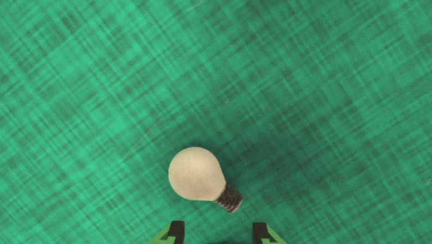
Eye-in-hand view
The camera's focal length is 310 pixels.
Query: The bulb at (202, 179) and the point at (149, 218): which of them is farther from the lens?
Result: The point at (149, 218)
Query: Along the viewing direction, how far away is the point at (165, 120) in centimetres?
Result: 19.2 centimetres
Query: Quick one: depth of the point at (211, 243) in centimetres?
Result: 20.9 centimetres
